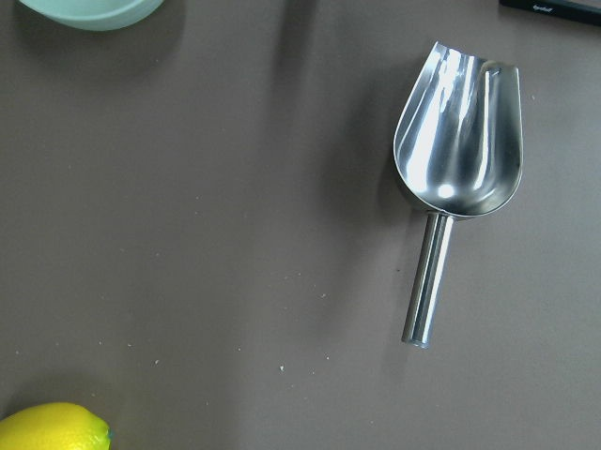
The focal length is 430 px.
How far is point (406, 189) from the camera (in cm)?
31.1
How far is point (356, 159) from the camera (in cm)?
35.2
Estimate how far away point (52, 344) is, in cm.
33.4
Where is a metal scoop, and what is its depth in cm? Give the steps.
Position in the image: (456, 159)
Endpoints: (408, 195), (513, 195)
Apparent span = 513 - 408 = 105 px
Real span ~ 7.7 cm
Distance = focal length * real span / apparent span = 430 * 7.7 / 105 = 31.5 cm
